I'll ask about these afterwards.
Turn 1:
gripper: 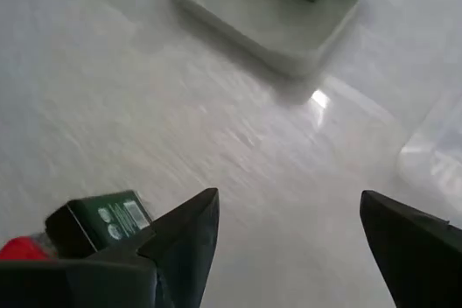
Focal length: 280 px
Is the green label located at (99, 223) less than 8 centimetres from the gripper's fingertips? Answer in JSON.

{"answer": false}

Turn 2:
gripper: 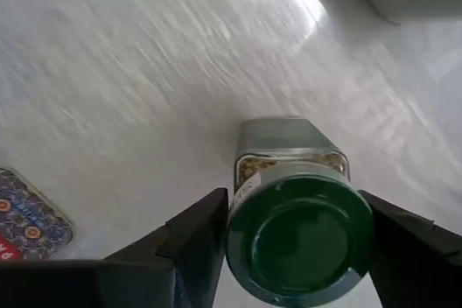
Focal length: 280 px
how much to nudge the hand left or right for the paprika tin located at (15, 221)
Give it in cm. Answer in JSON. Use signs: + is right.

{"right_cm": -15.6}

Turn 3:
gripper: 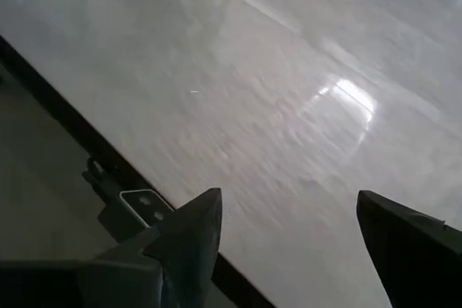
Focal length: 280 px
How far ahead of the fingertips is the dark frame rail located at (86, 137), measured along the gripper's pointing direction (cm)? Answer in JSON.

{"answer_cm": 17.0}

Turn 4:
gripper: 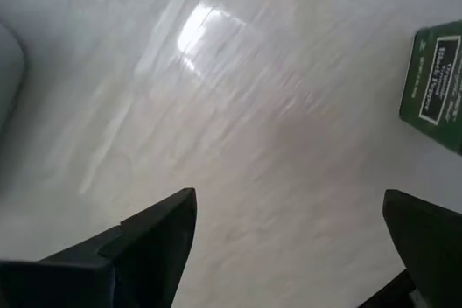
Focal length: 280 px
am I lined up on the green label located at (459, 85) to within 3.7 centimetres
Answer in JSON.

{"answer": false}

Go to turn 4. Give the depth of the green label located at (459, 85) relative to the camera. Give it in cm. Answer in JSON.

{"answer_cm": 12.7}

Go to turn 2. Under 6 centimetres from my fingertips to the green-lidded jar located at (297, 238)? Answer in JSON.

{"answer": true}

